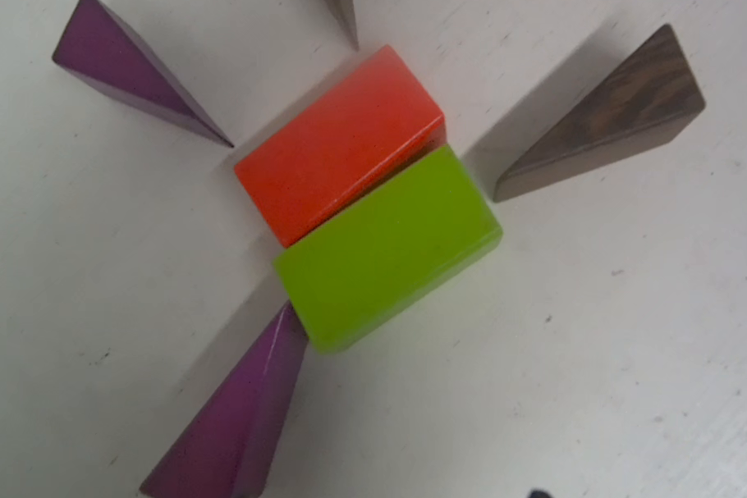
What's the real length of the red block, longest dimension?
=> 59 millimetres
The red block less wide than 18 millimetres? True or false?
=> false
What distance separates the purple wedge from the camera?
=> 179 millimetres
